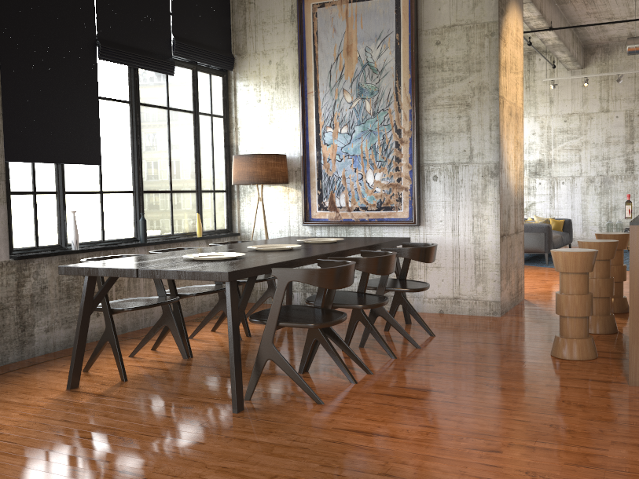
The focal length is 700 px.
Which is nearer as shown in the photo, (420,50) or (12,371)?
(12,371)

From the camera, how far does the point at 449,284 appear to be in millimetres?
8622

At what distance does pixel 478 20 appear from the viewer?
8.24 meters

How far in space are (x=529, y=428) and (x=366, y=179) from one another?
5.02 metres

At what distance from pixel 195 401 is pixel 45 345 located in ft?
8.20

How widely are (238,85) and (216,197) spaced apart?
163cm

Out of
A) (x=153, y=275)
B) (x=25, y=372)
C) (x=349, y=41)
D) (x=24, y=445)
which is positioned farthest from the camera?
(x=349, y=41)

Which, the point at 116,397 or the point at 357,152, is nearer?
the point at 116,397

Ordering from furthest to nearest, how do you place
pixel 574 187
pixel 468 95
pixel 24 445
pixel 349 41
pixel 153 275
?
1. pixel 574 187
2. pixel 349 41
3. pixel 468 95
4. pixel 153 275
5. pixel 24 445

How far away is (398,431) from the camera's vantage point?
14.5 feet

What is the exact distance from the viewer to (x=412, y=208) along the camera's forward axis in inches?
343

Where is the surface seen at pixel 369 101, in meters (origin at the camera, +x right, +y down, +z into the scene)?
(0.64, -1.76, 8.87)

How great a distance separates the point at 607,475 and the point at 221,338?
4612mm

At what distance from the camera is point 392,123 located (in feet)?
28.7

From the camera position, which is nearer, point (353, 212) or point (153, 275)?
point (153, 275)

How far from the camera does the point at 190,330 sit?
7.96 meters

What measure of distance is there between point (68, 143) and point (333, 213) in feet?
11.4

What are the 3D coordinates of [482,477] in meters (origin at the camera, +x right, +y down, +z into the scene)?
(0.87, 1.26, 3.68)

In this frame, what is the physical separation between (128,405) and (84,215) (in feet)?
9.87

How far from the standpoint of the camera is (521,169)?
9.42 metres

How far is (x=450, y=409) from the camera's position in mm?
4843

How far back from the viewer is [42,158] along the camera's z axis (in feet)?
22.7

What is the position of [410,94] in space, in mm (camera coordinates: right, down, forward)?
(1131, -1799, 8617)
